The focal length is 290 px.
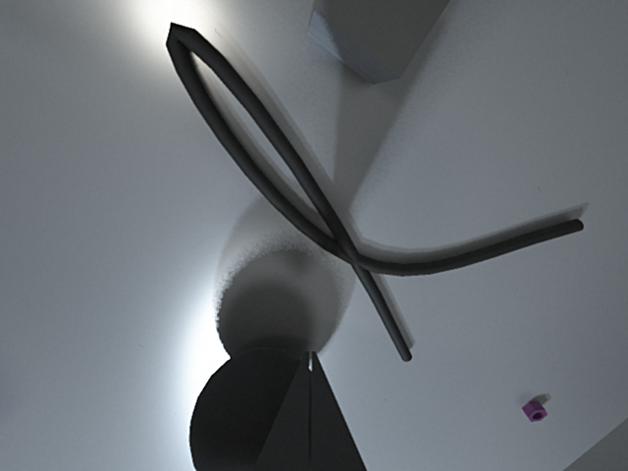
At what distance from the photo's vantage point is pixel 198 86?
10.7 cm

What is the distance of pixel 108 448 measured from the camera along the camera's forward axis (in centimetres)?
19.6

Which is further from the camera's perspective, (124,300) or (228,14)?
(124,300)

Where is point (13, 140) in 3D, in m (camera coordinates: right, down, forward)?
(-0.119, -0.038, 0.115)

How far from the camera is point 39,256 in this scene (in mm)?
135

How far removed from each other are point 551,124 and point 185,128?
160 mm

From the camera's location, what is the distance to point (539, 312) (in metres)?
0.177

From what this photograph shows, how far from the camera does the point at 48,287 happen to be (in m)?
0.142

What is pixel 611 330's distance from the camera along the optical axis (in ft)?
0.620

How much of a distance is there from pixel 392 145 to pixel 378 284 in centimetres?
7.3

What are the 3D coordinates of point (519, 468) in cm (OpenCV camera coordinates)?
(18.0, 20.4, 25.2)

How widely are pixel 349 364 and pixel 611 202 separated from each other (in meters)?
0.167

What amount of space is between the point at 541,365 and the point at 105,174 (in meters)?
0.280

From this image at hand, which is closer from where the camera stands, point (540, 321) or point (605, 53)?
point (605, 53)

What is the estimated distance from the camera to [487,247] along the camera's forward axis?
15.0 cm

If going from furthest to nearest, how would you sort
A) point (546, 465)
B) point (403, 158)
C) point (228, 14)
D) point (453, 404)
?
point (546, 465), point (453, 404), point (403, 158), point (228, 14)

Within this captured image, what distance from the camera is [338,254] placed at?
5.55 inches
